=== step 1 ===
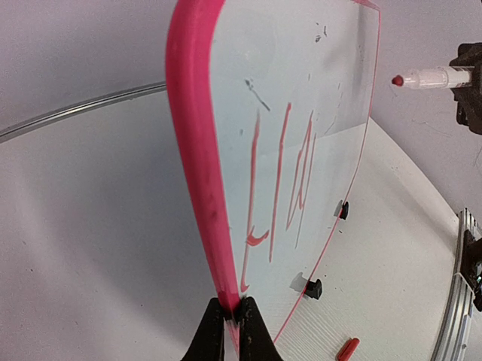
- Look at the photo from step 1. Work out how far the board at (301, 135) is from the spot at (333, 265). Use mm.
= 317
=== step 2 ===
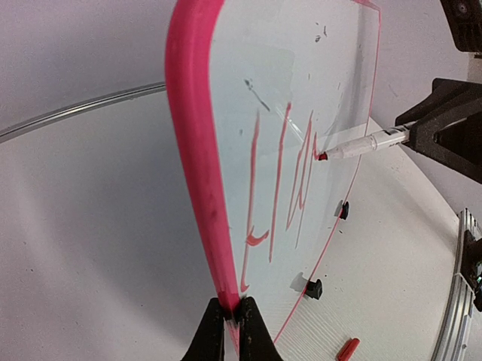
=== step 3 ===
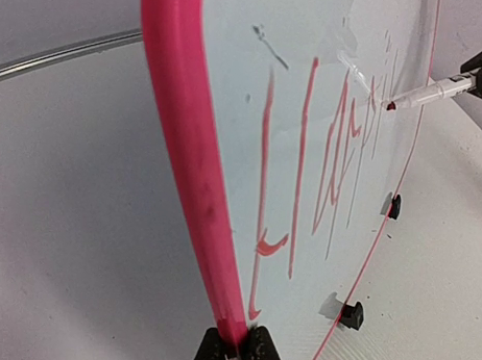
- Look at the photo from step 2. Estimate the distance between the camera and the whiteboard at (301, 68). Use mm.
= 72
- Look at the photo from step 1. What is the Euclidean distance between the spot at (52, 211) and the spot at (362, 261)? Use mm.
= 451
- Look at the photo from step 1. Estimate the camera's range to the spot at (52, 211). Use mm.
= 261
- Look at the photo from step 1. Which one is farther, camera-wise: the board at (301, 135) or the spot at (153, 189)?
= spot at (153, 189)
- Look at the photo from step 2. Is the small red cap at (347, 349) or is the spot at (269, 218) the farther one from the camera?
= small red cap at (347, 349)
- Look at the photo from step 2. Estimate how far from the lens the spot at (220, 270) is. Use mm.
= 67
